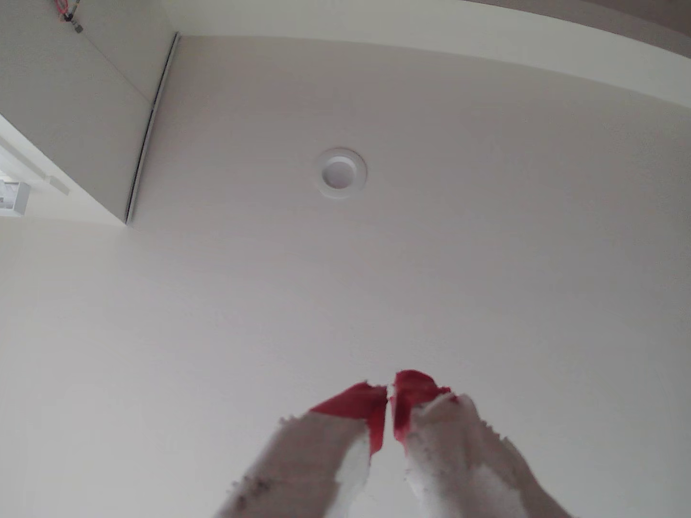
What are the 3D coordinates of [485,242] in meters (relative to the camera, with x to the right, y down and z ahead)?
(0.244, -0.030, 1.015)

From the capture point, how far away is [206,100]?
3.661ft

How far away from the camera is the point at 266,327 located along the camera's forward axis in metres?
0.999

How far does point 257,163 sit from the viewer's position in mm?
1074

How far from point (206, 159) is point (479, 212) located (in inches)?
20.15

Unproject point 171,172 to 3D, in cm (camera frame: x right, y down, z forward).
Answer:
(-33.1, -16.7, 108.2)

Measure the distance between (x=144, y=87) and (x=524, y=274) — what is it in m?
0.787

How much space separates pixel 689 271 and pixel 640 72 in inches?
16.50

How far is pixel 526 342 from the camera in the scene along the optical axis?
0.971m

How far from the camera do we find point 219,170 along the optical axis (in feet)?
3.530

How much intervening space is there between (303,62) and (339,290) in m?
0.468

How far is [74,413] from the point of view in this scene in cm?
98.0

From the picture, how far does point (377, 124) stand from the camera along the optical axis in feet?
3.543

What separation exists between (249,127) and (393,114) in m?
0.272

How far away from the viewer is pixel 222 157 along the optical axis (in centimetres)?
108.2

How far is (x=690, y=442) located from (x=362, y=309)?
0.705m

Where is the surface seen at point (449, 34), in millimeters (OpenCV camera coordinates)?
(202, -439, 1064)

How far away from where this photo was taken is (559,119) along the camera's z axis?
106.8 cm
